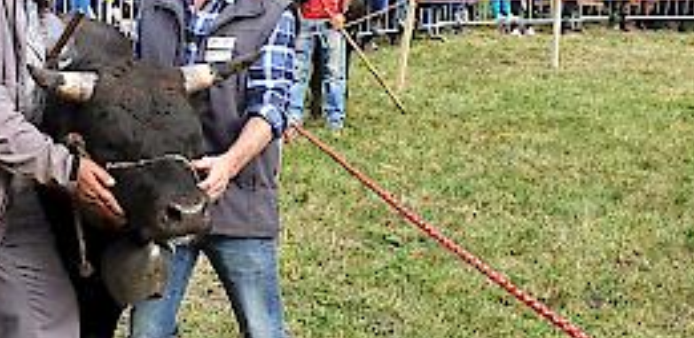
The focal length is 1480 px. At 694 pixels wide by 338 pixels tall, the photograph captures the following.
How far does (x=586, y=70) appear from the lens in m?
16.9

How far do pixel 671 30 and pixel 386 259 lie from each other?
15424 millimetres

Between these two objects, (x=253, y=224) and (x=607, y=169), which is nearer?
(x=253, y=224)

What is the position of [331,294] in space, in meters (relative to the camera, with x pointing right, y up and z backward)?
(-0.08, -0.62, -7.38)

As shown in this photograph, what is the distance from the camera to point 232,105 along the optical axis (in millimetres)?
4457

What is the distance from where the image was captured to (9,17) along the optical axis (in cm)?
415

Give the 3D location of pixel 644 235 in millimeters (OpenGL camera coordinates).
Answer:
(1748, -393, -8973)

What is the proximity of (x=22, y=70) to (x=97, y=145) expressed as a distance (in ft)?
1.02

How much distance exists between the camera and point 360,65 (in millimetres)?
16436

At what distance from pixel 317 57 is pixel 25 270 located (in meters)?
8.16

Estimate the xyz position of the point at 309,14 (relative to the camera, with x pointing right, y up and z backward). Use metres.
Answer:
(-0.31, 1.28, -12.29)

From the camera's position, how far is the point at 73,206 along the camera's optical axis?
445 cm

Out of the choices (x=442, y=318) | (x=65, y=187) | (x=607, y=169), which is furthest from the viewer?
(x=607, y=169)

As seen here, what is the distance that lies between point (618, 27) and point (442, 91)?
865 cm

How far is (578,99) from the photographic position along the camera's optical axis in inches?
558

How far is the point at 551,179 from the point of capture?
34.3 feet

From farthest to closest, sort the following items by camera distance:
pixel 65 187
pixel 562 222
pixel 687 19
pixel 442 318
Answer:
pixel 687 19 > pixel 562 222 > pixel 442 318 > pixel 65 187

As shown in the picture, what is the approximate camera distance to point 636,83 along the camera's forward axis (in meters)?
15.8

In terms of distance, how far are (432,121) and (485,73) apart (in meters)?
3.58

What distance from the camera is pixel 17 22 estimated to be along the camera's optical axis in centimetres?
419

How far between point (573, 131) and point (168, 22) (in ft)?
26.8

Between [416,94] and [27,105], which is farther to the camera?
[416,94]

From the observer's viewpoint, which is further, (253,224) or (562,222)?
(562,222)
